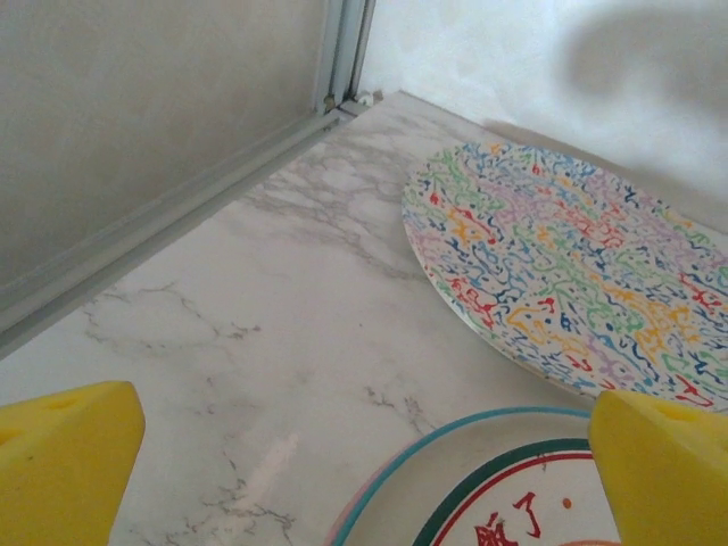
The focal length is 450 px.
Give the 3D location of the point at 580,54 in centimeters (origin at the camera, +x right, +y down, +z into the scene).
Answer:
(18.6, -18.5, 37.5)

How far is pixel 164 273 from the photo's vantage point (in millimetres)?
243

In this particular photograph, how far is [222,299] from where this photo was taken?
9.38 inches

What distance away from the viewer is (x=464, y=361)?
0.791 ft

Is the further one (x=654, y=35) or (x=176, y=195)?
(x=654, y=35)

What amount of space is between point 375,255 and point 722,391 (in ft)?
0.69

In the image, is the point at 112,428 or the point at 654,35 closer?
the point at 112,428

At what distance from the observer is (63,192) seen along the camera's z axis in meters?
0.27

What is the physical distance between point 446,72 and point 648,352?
0.32 m

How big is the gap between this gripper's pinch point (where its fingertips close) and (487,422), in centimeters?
9.1

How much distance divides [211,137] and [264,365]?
227mm

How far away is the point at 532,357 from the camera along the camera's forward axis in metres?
0.23

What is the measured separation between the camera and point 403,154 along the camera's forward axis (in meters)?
0.38

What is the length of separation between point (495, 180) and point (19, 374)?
32.9 centimetres

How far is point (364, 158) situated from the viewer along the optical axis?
36.3cm

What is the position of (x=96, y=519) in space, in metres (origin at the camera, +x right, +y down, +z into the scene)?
(-0.049, 0.045, 0.081)

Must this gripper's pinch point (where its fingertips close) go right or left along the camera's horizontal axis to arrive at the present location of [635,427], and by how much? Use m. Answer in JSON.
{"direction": "right", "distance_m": 0.048}

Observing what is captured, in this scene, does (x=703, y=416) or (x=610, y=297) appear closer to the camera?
(x=703, y=416)

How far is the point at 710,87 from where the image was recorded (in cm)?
34.6

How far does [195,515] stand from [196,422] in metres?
0.04

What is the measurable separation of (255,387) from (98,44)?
208 millimetres

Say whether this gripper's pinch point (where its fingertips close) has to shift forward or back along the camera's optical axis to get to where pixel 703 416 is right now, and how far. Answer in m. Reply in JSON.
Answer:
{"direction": "back", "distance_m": 0.018}

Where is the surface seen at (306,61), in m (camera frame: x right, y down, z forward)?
(-0.056, -0.210, 0.444)

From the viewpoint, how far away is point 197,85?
326 mm

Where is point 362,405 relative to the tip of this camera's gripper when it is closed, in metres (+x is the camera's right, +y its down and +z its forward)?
(-0.001, 0.034, 0.116)

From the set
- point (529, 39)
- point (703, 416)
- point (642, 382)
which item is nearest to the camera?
point (703, 416)

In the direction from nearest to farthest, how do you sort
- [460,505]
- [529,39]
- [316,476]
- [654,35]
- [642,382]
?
[460,505]
[316,476]
[642,382]
[654,35]
[529,39]
